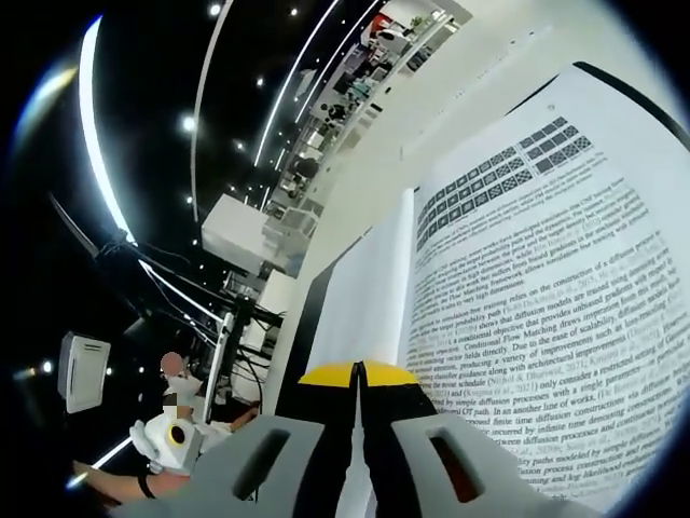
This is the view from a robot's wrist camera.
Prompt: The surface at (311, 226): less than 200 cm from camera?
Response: No

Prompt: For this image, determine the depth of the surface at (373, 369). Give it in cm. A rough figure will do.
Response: About 10 cm

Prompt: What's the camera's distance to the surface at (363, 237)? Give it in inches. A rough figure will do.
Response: About 12 in

